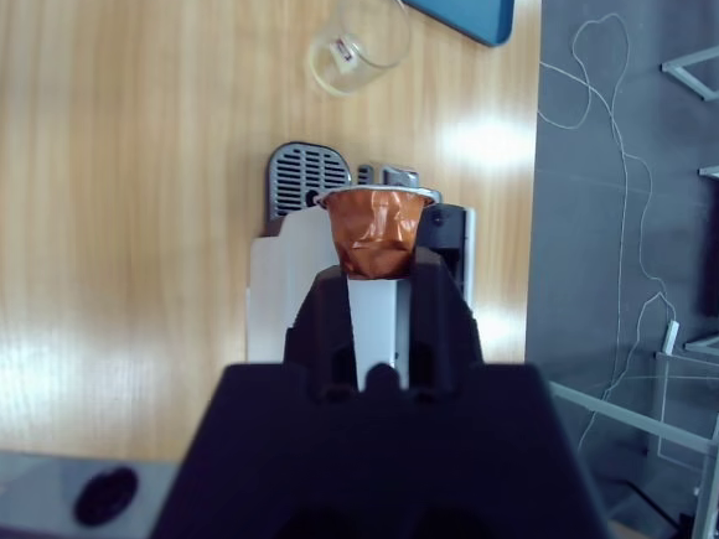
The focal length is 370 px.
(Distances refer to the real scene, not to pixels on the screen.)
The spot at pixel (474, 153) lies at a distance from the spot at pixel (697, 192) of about 10 ft.
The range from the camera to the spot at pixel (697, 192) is 8 ft.
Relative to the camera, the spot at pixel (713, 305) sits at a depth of 9 ft.
